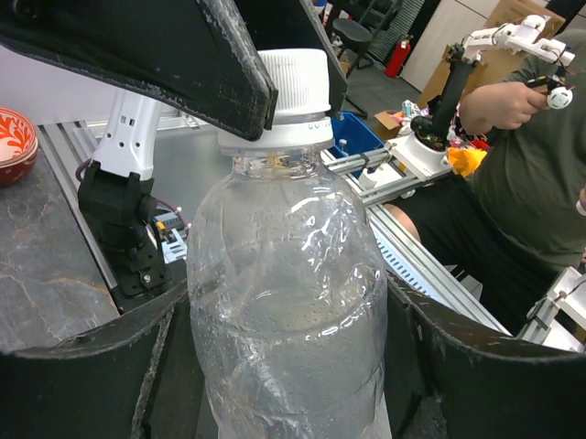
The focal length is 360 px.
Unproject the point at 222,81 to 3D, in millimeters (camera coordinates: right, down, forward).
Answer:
(-17, -32, 83)

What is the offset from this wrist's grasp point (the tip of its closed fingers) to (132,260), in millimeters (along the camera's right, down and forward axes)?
(-243, 39, 376)

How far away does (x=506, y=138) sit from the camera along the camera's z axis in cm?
90.3

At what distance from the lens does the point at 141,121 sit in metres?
0.422

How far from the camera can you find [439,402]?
0.082 meters

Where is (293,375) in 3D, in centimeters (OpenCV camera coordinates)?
(-0.1, 3.9, 9.1)

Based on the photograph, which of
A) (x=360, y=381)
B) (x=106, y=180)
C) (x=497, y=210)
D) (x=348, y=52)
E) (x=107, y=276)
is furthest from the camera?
(x=348, y=52)

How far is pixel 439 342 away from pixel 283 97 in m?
0.068

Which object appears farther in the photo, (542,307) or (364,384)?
(542,307)

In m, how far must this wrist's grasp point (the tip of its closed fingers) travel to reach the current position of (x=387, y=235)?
0.670

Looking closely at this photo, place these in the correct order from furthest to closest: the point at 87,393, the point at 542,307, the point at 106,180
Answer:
the point at 542,307 → the point at 106,180 → the point at 87,393

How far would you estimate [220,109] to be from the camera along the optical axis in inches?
3.36

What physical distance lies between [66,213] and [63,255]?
0.081 metres

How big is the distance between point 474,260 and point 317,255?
41.22 inches

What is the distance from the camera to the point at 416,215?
927 mm

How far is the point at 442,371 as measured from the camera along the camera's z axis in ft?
0.263

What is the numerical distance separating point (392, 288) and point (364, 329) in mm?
17

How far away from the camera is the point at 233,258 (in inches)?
3.56

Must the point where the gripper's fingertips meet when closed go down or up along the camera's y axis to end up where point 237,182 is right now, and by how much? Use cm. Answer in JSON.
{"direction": "up", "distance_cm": 2.9}

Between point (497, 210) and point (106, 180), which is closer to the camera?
point (106, 180)

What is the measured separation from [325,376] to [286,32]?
0.097 m

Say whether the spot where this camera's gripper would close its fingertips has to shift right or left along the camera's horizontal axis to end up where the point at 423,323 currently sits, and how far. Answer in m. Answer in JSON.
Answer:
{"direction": "right", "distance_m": 0.032}

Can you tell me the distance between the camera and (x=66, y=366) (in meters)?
0.070

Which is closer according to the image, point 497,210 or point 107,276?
point 107,276

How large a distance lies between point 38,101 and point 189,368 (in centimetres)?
73.3

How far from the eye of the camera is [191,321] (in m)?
0.099

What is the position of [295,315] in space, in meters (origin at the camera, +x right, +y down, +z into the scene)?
(-0.001, 0.023, 0.088)
